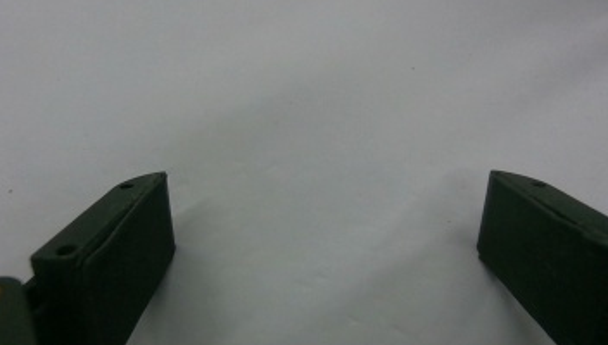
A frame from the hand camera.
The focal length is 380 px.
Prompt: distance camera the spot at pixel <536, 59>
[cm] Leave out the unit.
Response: 14.0

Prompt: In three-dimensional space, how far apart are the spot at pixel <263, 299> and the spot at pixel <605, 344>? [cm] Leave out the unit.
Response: 6.9

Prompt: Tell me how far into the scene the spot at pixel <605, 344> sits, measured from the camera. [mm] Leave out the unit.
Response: 62

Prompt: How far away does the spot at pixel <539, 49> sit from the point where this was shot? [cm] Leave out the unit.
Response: 14.3

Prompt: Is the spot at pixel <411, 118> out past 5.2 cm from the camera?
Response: yes

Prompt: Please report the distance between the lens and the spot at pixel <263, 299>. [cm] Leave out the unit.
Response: 9.7

